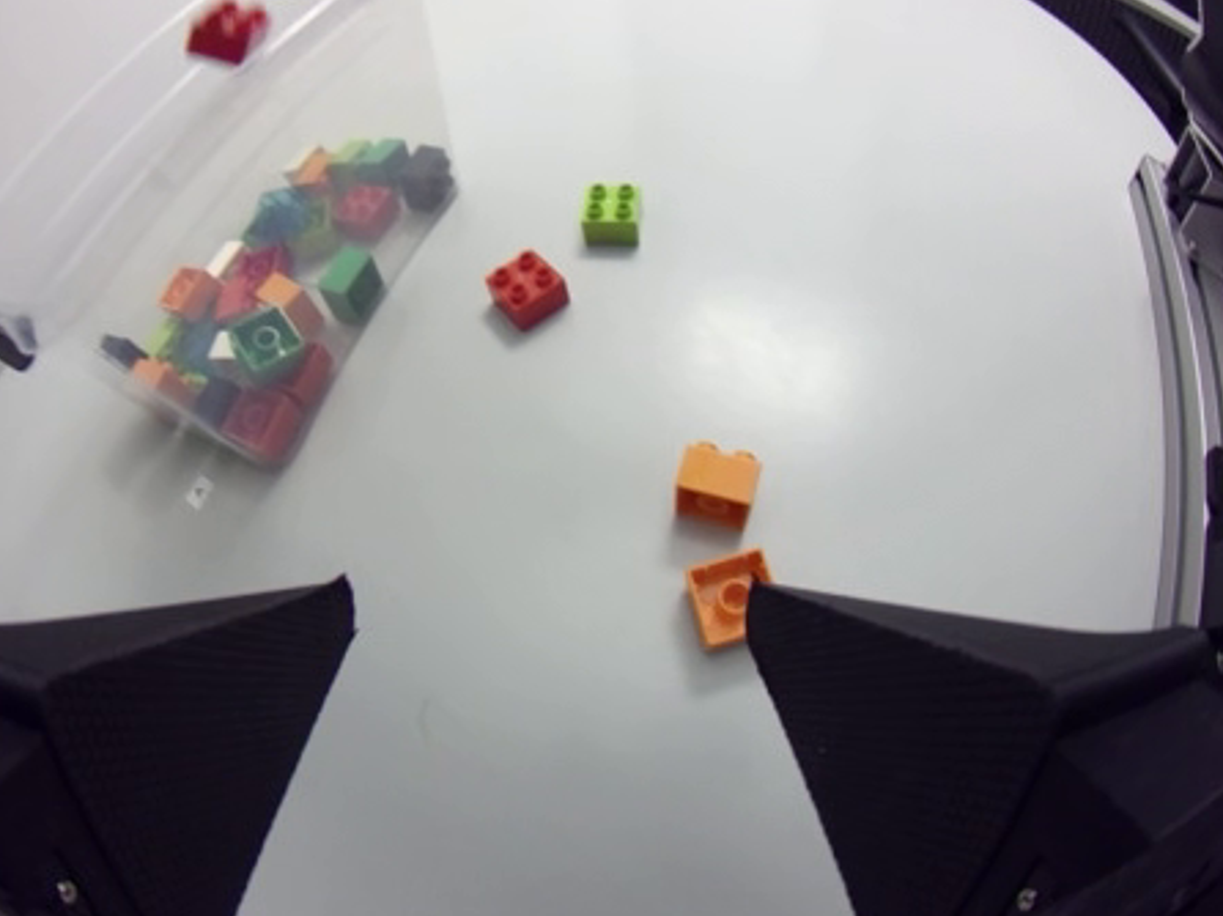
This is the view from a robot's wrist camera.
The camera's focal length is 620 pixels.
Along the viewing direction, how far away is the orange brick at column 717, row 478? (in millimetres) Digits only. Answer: 237
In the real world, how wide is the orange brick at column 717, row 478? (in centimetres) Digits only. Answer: 3.0
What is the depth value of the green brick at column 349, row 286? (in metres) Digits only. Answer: 0.319
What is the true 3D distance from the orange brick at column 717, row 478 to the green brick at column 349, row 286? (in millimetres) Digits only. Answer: 215
